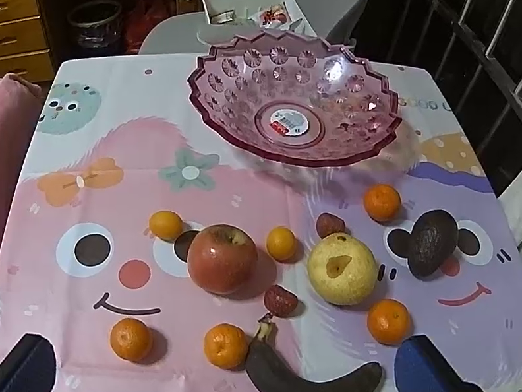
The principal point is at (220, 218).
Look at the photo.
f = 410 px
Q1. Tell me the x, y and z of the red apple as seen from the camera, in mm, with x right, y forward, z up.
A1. (0, 368, -33)

